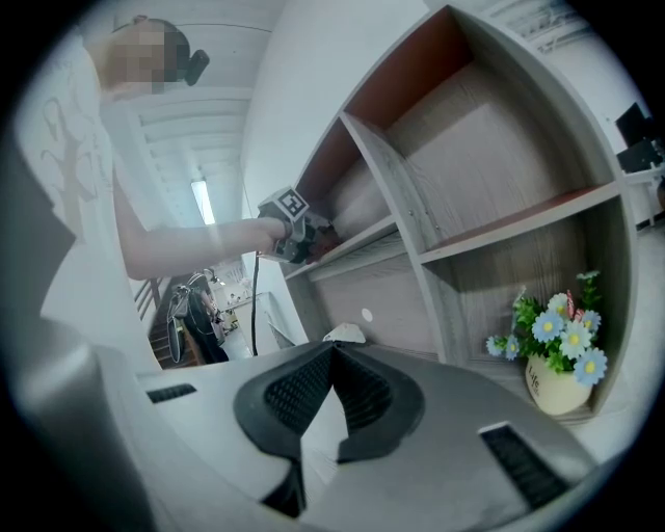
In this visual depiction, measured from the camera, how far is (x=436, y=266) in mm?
222

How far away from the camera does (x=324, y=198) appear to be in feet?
1.730

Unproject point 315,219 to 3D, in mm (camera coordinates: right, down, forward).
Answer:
(-58, -144, 510)

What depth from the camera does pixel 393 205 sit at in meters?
0.201

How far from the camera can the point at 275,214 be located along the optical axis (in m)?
0.309

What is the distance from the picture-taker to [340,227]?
50.8 cm

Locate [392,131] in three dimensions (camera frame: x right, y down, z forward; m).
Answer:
(0.132, -0.291, 0.273)

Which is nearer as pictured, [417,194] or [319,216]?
[417,194]

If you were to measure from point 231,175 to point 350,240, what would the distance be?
8.613 ft

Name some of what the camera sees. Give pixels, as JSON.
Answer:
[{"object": "flower pot", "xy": [561, 357]}]

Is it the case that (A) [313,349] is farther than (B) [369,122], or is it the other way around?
(B) [369,122]

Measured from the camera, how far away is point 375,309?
47.9 centimetres

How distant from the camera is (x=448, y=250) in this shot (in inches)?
6.35

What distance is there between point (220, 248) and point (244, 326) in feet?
5.166

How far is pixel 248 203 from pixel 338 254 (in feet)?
6.091

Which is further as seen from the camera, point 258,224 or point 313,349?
point 258,224

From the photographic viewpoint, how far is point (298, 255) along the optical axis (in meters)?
0.372

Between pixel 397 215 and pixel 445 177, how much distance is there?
0.500ft
